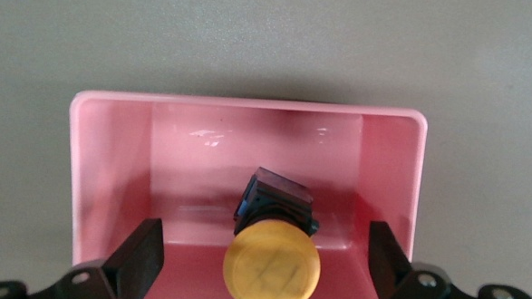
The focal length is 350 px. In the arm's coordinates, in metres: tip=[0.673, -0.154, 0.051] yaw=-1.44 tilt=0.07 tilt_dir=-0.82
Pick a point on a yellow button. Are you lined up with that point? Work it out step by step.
Yellow button: pixel (273, 259)
Spot straight below the gripper: (269, 229)
Offset right in the image ≈ 0.002 m
Offset up in the image ≈ 0.001 m
Image right, in the arm's axes = (cos(yaw), sin(yaw)) = (cos(-1.44), sin(-1.44)) = (0.130, -0.991)
Image up, in the arm's axes = (-sin(yaw), cos(yaw)) = (0.991, 0.130)
Move = offset right · image right + offset up · image up = 0.002 · (0.130, -0.991) + 0.001 · (0.991, 0.130) = (0.001, -0.002) m
New position = tip + move = (0.673, -0.154) + (0.001, -0.002) = (0.674, -0.156) m
Length of the move = √(0.001² + (-0.002)²) = 0.002 m
Lined up (within 0.02 m)? 0.002 < 0.02, so yes
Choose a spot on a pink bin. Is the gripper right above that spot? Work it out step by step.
Pink bin: pixel (174, 159)
Spot straight below the gripper: (269, 229)
Offset right in the image ≈ -0.058 m
Offset up in the image ≈ 0.023 m
Image right, in the arm's axes = (cos(yaw), sin(yaw)) = (cos(-1.44), sin(-1.44)) = (0.130, -0.991)
Image up, in the arm's axes = (-sin(yaw), cos(yaw)) = (0.991, 0.130)
Move = offset right · image right + offset up · image up = -0.058 · (0.130, -0.991) + 0.023 · (0.991, 0.130) = (0.015, 0.060) m
New position = tip + move = (0.673, -0.154) + (0.015, 0.060) = (0.688, -0.094) m
Length of the move = √(0.015² + 0.060²) = 0.062 m
Lined up (within 0.02 m)? 0.062 ≥ 0.02, so no
